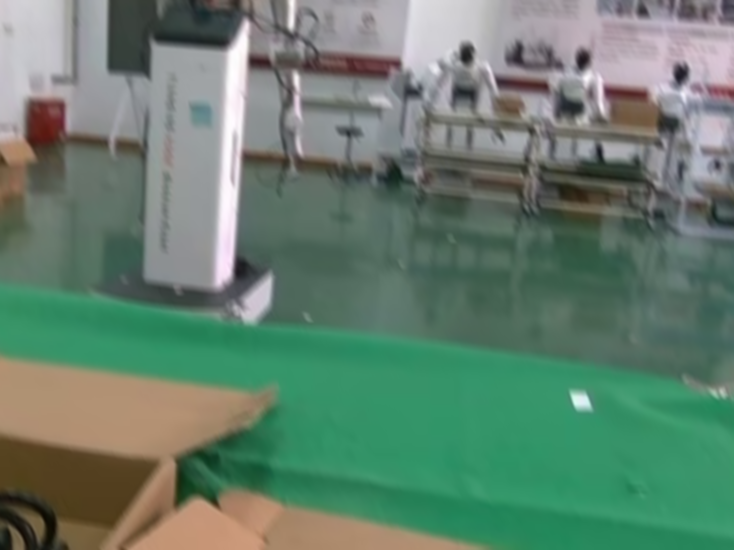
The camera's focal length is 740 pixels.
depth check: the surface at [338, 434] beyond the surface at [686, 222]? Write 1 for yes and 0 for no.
0

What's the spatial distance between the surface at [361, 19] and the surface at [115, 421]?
6.09 metres

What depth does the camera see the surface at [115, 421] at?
0.53 metres

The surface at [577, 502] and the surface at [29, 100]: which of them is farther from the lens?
the surface at [29, 100]

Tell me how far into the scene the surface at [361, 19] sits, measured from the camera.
6.19 metres

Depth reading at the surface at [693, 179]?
5.73 metres

